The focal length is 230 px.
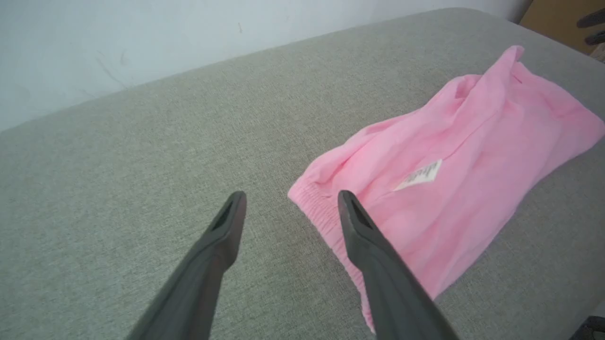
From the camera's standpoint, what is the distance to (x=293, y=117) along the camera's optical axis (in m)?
0.258

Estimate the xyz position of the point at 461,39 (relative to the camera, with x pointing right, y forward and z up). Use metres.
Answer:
(0.282, 0.391, 0.217)

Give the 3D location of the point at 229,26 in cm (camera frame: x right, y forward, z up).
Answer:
(-13.8, 45.1, 27.0)

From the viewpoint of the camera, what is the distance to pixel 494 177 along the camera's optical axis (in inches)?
7.79

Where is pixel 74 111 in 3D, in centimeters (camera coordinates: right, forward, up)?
(-30.5, 30.4, 7.2)

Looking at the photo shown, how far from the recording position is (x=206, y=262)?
2.64 inches

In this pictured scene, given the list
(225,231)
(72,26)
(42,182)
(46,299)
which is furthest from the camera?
(72,26)

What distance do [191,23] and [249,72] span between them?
19.9 centimetres

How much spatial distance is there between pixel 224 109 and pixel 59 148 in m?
0.191

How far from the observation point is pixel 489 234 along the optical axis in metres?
0.183

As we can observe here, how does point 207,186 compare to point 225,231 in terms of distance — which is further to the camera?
point 207,186

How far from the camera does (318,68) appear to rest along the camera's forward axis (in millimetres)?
328

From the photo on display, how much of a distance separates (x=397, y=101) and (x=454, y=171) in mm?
118

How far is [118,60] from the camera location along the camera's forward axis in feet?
1.329

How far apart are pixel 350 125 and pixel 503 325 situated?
20.5cm

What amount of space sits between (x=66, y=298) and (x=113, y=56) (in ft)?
1.334

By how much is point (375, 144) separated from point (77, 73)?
512 mm

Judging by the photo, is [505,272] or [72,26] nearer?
[505,272]

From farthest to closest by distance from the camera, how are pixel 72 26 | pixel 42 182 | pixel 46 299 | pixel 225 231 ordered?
pixel 72 26
pixel 42 182
pixel 46 299
pixel 225 231

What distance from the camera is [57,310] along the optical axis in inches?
6.05

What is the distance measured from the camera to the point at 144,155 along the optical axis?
0.232 meters

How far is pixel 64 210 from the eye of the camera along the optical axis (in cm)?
19.7

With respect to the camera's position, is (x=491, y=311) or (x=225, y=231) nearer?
(x=225, y=231)
